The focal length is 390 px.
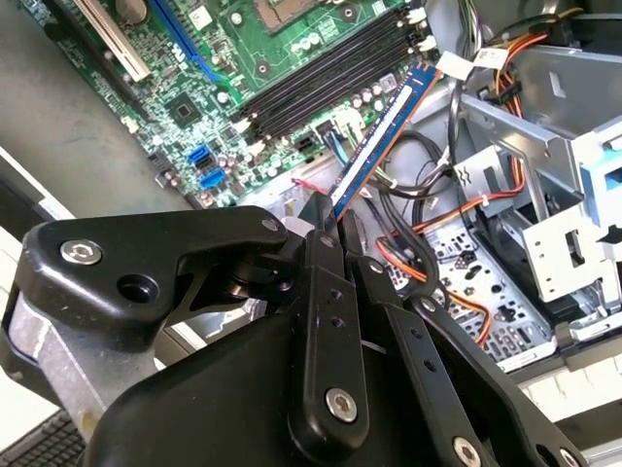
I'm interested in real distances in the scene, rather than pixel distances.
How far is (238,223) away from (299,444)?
0.192 feet

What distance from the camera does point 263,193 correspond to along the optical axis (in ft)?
1.16

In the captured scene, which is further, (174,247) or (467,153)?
(467,153)

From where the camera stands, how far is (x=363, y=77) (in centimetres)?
29.9

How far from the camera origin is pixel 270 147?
327mm

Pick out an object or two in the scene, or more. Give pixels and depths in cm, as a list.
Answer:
- ram (378, 136): 15.0 cm

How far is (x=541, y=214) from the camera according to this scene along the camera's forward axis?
26.9 centimetres

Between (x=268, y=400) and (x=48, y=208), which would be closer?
(x=268, y=400)

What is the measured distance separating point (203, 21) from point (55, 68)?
11.0 centimetres

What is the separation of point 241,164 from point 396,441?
29.1cm

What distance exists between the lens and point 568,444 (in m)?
0.08

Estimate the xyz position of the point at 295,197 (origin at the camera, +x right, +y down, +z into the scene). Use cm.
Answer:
(-1.2, -3.1, 33.7)

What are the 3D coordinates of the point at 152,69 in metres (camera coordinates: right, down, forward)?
(-0.121, -0.125, 0.292)

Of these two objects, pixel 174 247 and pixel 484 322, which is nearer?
pixel 174 247

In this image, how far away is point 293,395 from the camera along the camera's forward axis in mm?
67

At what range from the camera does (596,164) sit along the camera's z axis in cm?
18.9

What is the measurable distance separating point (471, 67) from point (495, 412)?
0.852ft

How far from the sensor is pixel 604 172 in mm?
188
